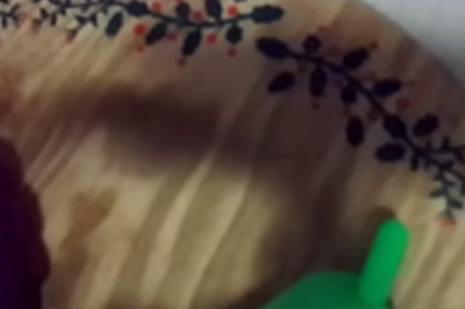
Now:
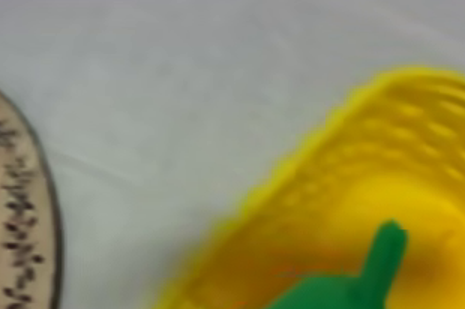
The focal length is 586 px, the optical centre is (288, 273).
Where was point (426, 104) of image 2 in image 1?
out of view
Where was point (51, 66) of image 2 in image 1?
out of view
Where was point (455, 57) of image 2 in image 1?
out of view
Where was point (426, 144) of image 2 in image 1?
out of view
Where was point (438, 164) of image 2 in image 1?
out of view
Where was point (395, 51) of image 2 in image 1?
out of view
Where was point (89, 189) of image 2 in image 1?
out of view
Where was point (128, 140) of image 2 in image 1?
out of view
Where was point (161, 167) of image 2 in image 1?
out of view
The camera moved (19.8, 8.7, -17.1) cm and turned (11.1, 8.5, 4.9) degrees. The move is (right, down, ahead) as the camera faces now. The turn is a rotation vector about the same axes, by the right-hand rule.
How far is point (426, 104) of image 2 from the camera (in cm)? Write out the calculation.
Match in image 1: out of view, so can't triangulate
Estimated depth ≈ 27.1 cm
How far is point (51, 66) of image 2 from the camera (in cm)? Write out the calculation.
Match in image 1: out of view, so can't triangulate
Estimated depth ≈ 34.2 cm
